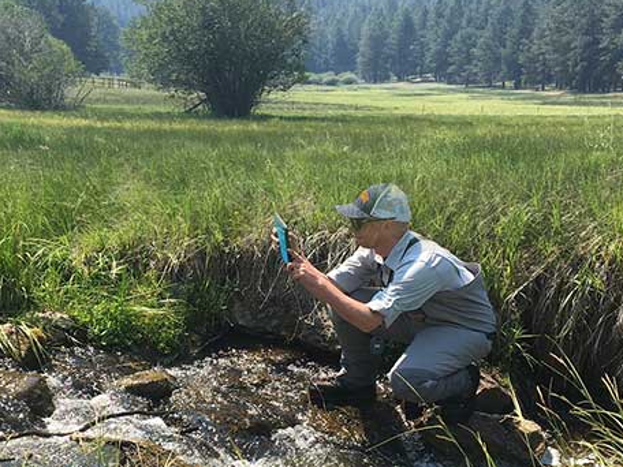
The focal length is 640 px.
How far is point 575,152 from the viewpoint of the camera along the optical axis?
1023cm

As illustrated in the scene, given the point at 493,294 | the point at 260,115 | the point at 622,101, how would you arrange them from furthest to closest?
the point at 622,101 > the point at 260,115 > the point at 493,294

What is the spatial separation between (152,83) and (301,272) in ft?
107

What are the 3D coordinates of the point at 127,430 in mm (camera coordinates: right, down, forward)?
(-1277, 1373, 4345)

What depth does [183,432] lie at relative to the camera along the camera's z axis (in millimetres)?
4427

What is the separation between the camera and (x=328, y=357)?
5858mm

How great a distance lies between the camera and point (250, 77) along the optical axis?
3074cm

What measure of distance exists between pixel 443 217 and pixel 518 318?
1.15 m

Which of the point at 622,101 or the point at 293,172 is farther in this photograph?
the point at 622,101

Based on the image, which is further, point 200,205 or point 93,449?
point 200,205

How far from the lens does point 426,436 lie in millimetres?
4599

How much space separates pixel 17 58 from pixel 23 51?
1.36m

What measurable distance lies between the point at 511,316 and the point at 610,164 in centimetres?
421

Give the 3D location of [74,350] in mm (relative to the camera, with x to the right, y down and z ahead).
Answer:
(-2063, 1018, 5410)

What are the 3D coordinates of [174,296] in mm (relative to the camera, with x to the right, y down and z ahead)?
(-1316, 609, 6032)

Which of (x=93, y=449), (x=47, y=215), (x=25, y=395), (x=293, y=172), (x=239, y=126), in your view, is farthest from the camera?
(x=239, y=126)

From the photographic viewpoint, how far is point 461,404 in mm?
4537

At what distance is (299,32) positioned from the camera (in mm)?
31594

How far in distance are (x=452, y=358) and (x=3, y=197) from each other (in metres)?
4.76

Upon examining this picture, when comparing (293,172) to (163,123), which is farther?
(163,123)

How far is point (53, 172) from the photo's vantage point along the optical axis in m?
8.19

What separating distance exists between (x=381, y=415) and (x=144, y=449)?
6.29ft

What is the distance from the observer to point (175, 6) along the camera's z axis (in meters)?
30.6
